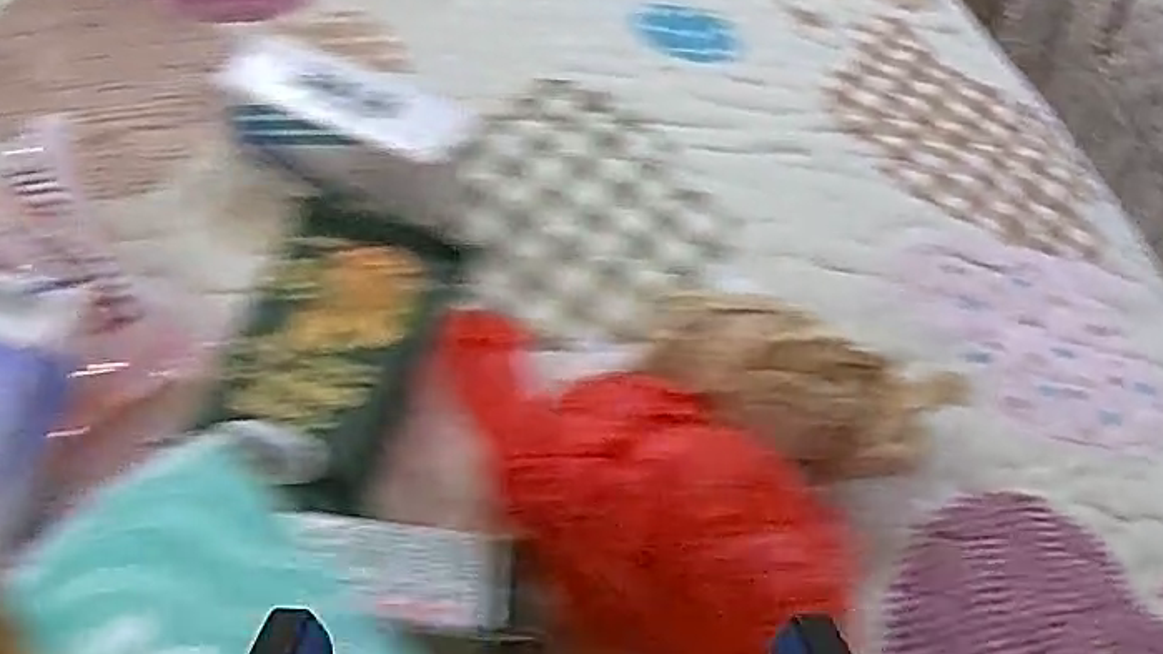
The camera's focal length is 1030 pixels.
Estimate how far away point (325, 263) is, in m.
0.26
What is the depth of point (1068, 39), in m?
1.03
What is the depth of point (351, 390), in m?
0.24
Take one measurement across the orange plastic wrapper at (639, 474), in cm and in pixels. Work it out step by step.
Physical size ~ 5.0 cm
Opposite edges: (554, 590), (697, 396)
Size in the image = sqrt((697 - 554)**2 + (590 - 396)**2) = 241 px
